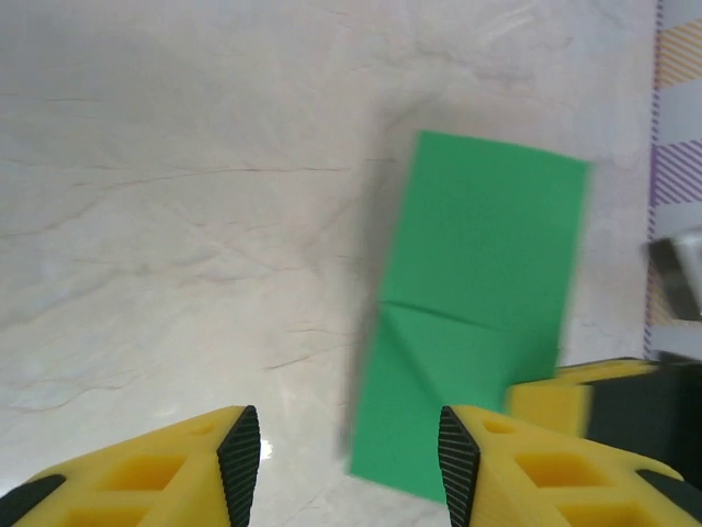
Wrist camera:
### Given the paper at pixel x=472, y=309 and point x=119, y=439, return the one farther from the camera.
The paper at pixel x=472, y=309 is the more distant one.

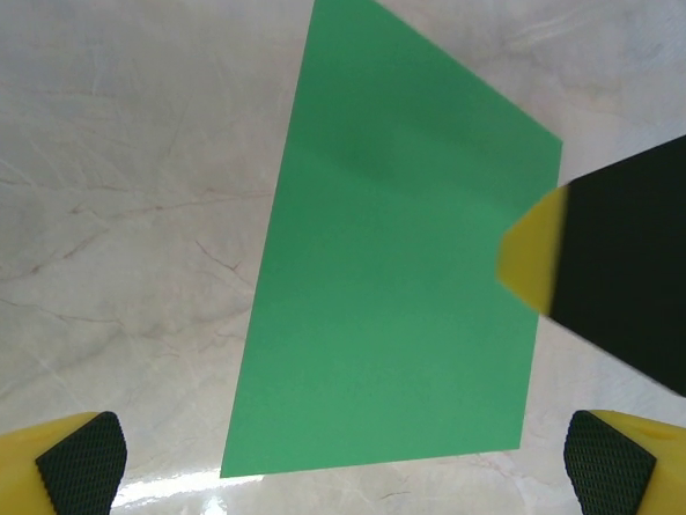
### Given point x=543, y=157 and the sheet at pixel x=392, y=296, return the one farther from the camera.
Point x=543, y=157 is the more distant one.

